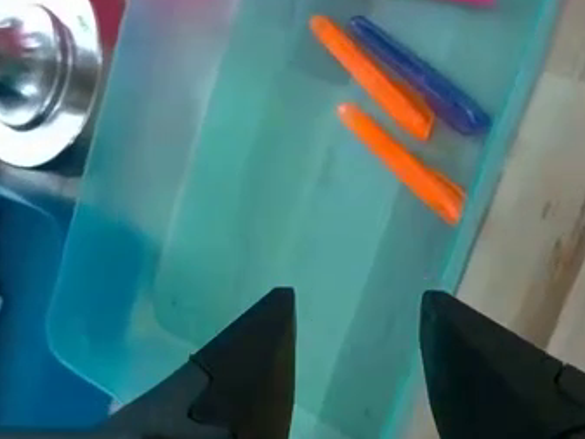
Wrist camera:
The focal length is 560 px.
Q: How far the fingers are from the teal bin located at (x=276, y=217), in inches?
A: 7.8in.
